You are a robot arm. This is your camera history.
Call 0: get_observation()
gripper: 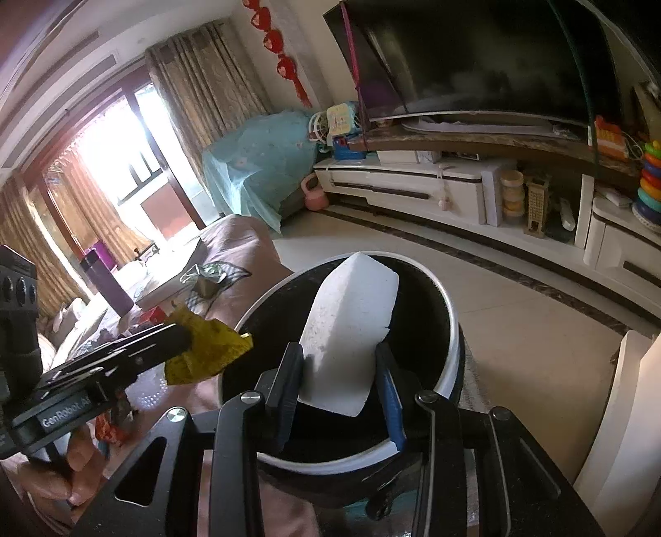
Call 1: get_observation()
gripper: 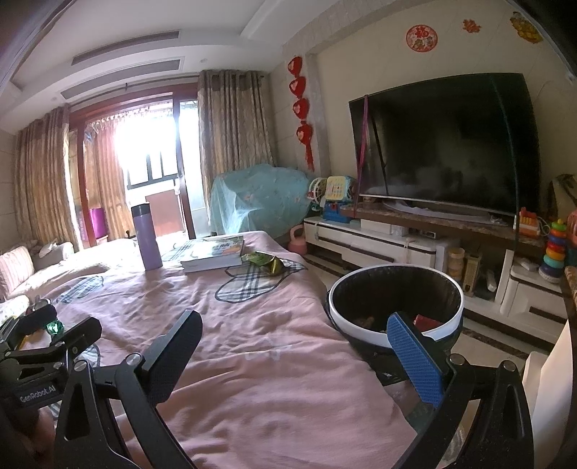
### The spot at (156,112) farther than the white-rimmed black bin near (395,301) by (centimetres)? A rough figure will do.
209 cm

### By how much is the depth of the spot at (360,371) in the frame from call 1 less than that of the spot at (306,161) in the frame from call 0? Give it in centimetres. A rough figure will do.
138 cm

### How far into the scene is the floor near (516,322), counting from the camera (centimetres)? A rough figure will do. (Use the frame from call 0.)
62 cm

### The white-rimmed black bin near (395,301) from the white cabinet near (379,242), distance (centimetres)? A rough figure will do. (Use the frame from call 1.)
91 cm

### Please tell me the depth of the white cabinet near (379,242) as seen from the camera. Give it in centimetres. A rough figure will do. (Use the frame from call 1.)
122 cm

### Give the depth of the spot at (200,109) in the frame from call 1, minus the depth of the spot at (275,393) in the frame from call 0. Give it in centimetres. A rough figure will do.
197 cm

